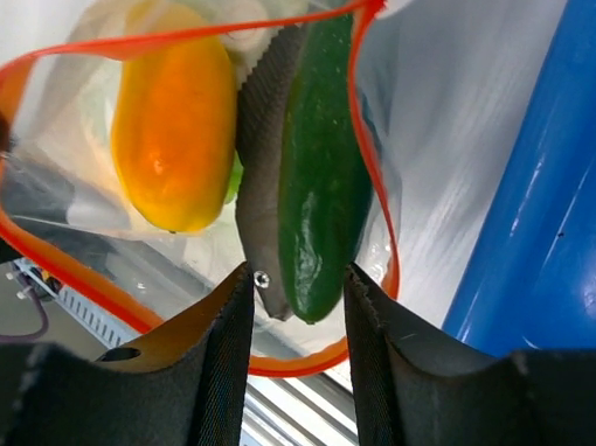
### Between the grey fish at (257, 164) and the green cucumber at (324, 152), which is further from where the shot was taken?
The grey fish.

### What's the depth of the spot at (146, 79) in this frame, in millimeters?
225 millimeters.

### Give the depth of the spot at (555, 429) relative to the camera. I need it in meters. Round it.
0.03 meters.

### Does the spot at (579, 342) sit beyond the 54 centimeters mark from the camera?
No.

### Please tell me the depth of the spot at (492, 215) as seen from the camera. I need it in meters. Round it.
0.18 meters.

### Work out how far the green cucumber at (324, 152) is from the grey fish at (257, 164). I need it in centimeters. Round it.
6 centimeters.

